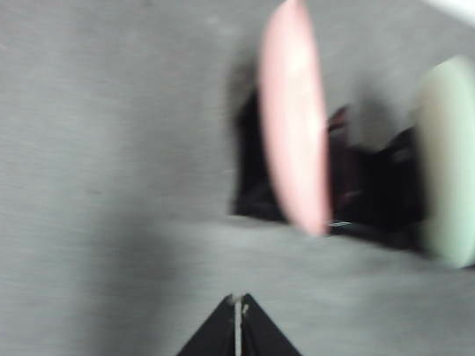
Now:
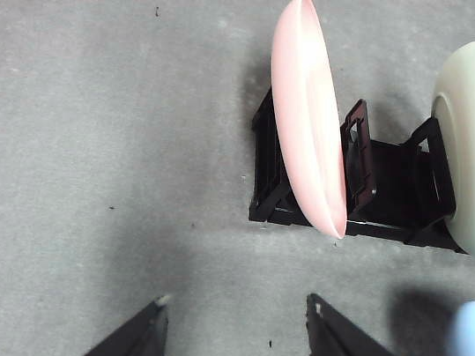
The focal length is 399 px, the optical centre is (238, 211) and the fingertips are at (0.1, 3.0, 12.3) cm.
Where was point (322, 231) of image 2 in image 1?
[302, 229]
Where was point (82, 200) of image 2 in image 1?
[64, 183]
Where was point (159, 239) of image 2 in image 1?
[139, 227]
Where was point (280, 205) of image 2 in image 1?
[261, 201]
